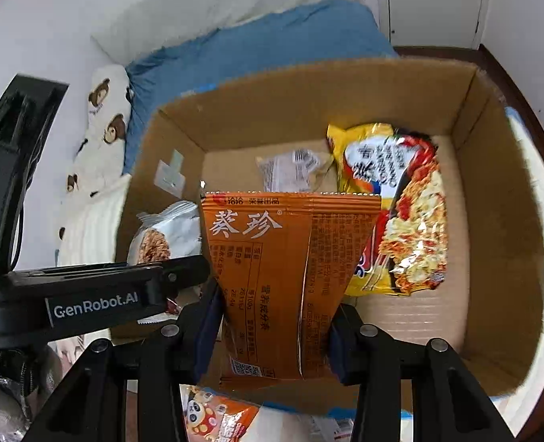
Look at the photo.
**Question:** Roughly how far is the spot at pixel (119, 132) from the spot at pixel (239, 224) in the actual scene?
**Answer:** Around 1.334 meters.

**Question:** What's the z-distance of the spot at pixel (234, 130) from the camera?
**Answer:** Around 0.337 meters.

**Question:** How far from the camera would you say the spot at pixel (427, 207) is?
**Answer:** Around 0.226 meters.

